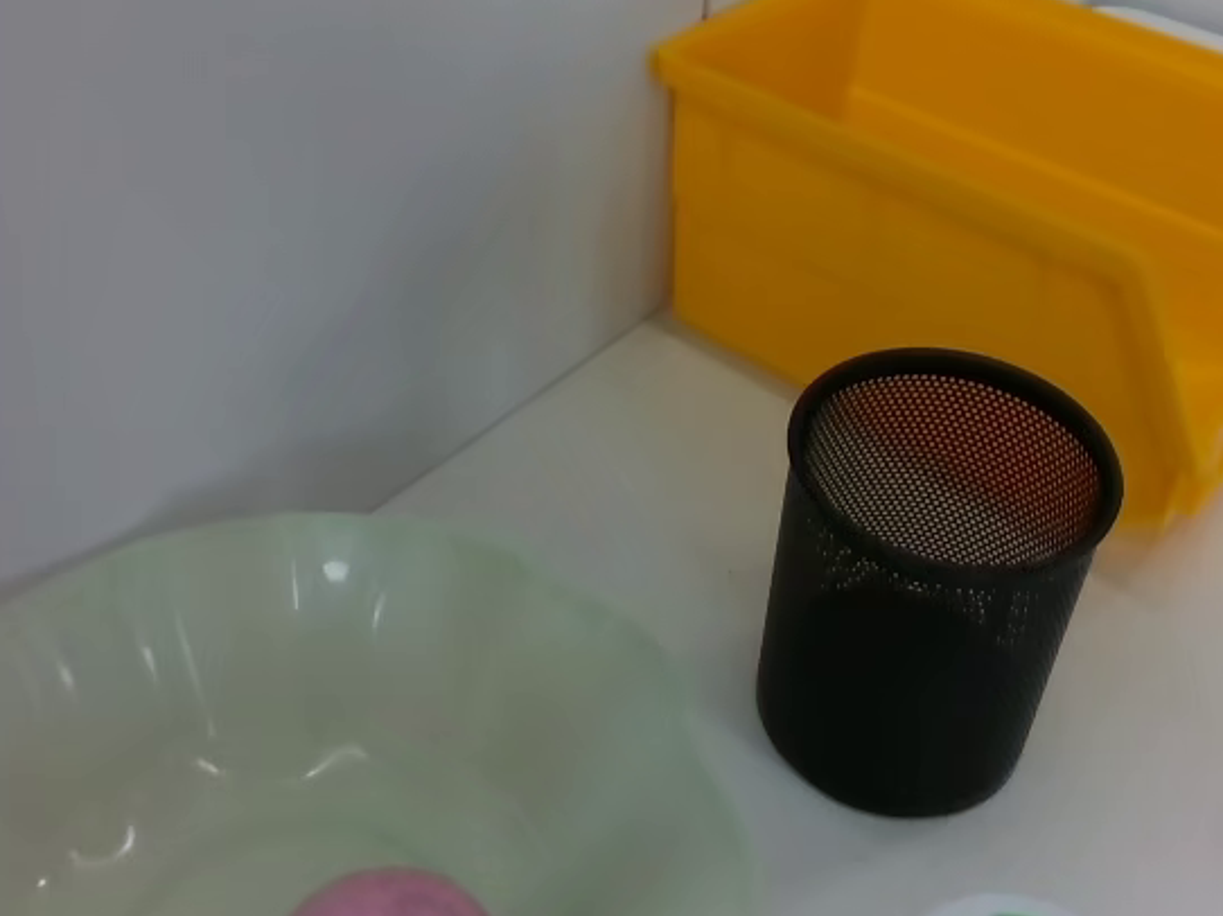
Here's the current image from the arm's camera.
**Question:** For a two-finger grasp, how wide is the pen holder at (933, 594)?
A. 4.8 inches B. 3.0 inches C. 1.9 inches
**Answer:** B

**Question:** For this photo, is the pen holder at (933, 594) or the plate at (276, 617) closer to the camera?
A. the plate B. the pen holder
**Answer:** B

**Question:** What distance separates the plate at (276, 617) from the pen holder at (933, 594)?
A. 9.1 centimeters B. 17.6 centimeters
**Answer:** B

